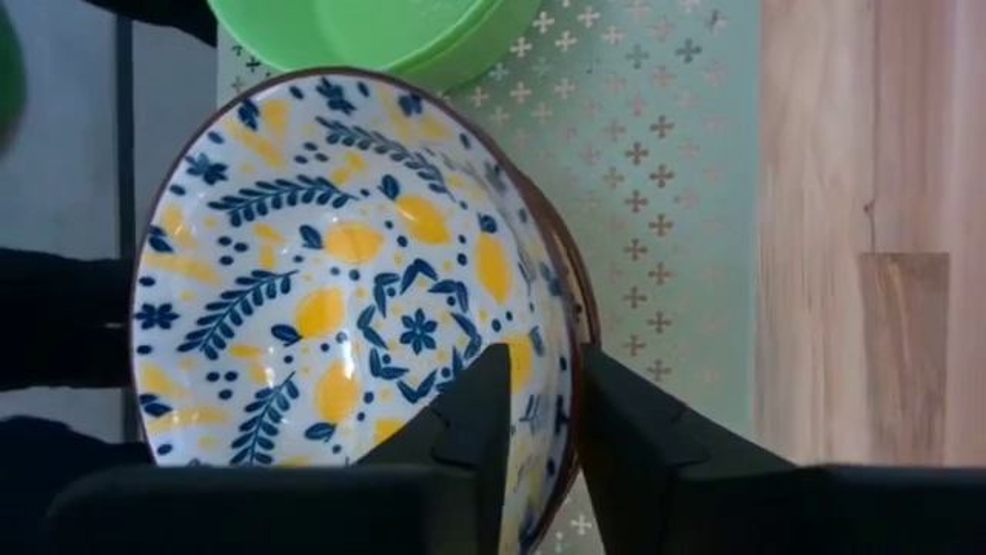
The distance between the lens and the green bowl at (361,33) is 18.3 centimeters.
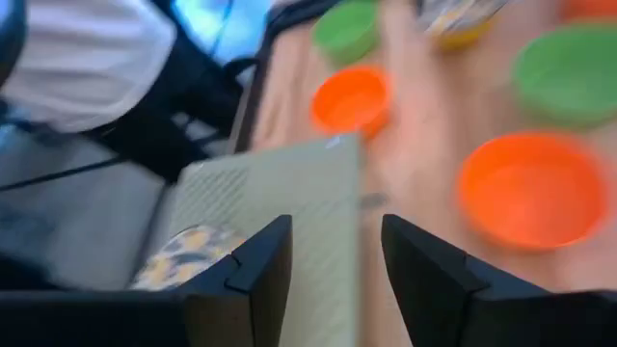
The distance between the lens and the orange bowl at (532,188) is 31.9 centimeters.
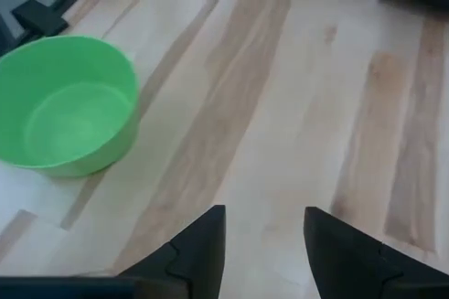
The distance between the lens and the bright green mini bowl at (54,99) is 26.1 centimeters.
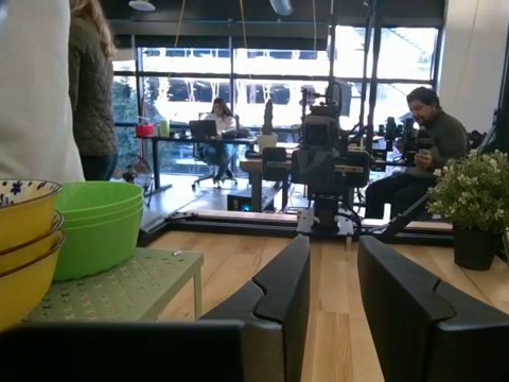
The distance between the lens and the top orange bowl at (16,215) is 16.6 centimeters.
